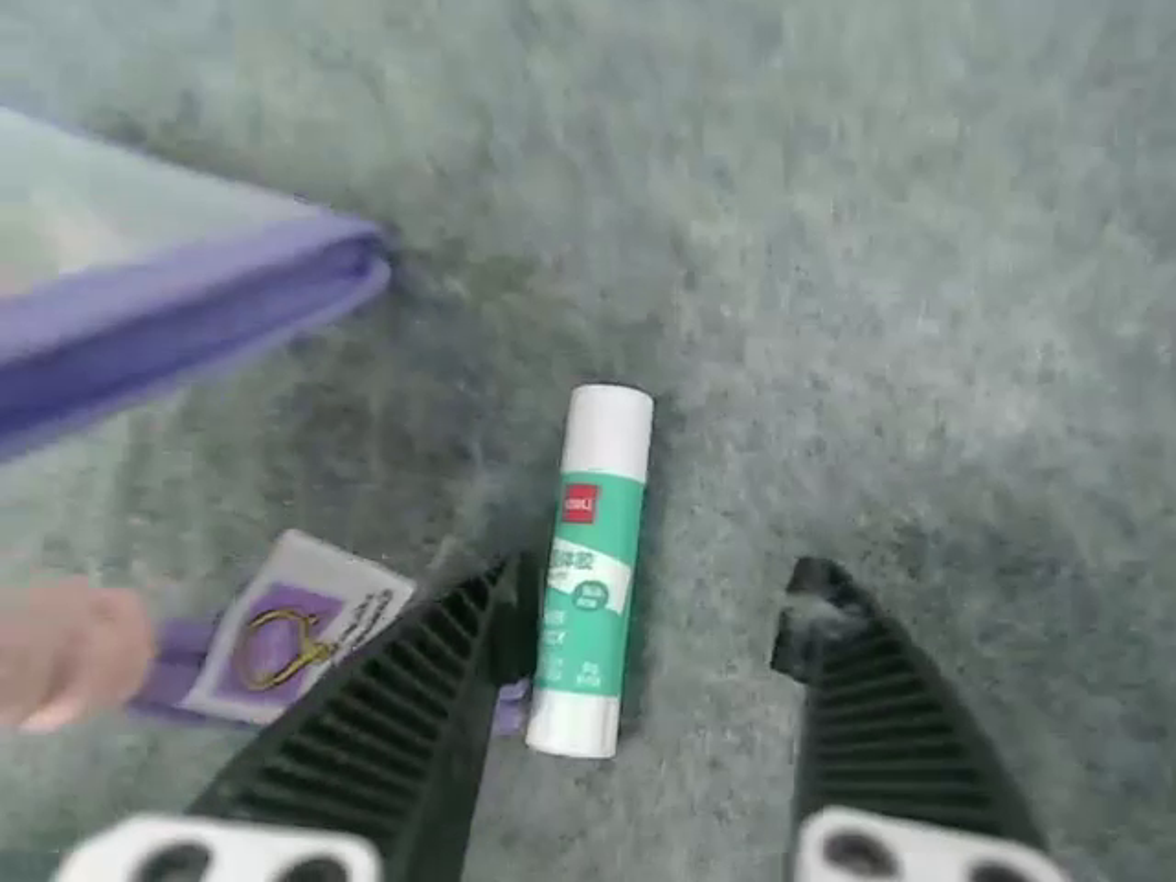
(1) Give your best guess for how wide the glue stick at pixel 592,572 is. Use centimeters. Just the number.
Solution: 2
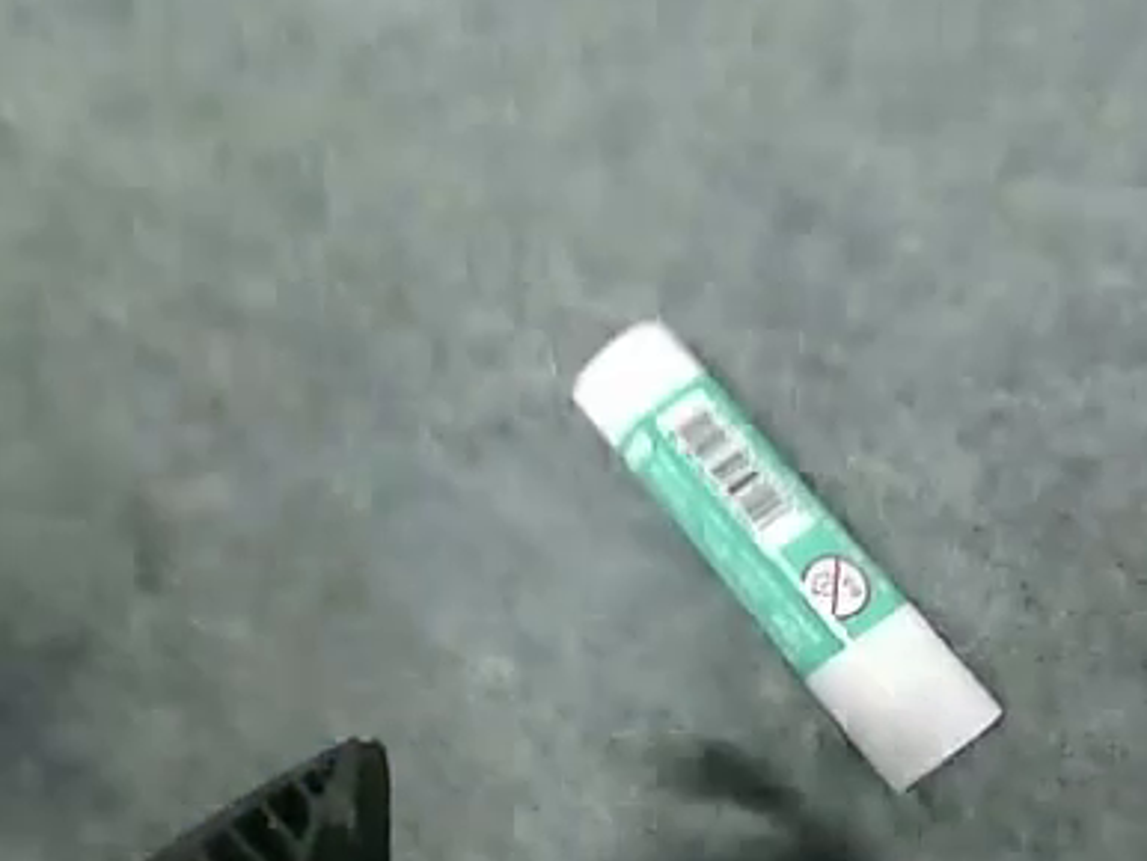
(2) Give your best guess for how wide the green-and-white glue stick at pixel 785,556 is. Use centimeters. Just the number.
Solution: 2
